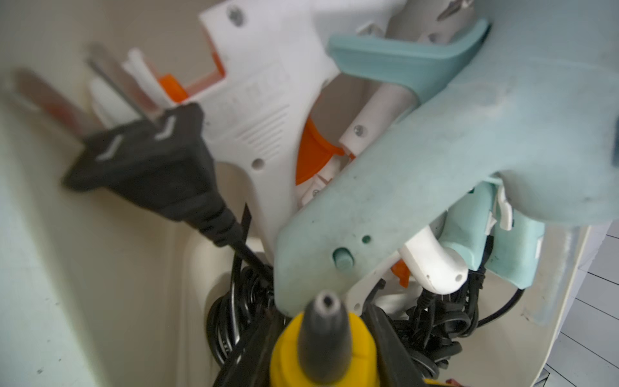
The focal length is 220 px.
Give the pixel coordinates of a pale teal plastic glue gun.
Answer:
(401, 187)

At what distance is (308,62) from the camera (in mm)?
69

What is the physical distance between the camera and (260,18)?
2.35 inches

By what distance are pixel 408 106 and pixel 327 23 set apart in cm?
3.9

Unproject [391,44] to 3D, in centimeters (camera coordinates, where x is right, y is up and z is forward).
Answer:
(2.3, 4.4, 6.9)

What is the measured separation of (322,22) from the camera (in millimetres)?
66

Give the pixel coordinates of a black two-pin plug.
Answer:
(147,168)

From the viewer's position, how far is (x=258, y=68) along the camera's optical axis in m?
0.064

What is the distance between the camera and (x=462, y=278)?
125 mm

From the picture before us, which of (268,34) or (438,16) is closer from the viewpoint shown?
(268,34)

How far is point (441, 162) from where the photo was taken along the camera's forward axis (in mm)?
69

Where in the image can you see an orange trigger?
(313, 155)

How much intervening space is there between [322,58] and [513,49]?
0.055 m

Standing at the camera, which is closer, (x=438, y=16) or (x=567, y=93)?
(x=567, y=93)

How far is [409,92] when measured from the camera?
0.081 metres

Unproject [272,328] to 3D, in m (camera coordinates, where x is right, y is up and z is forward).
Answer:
(-0.017, -0.047, 0.080)

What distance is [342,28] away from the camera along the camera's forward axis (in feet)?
0.227

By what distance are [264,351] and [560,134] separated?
10.6 cm

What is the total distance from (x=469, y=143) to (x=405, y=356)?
63 mm

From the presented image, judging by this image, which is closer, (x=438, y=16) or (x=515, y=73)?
(x=515, y=73)
